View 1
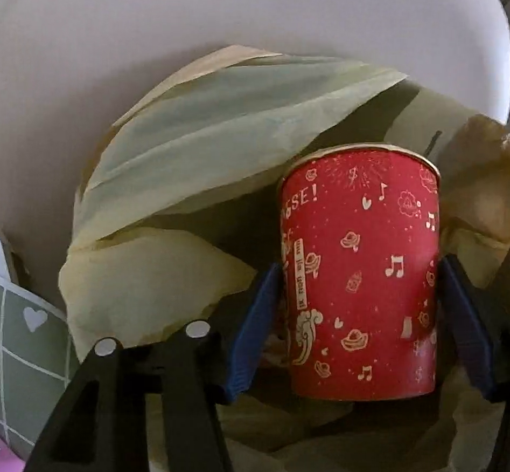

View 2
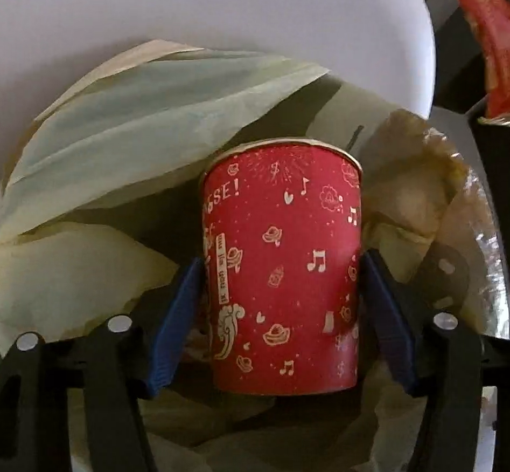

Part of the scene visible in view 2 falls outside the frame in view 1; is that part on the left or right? right
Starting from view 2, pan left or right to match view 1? left
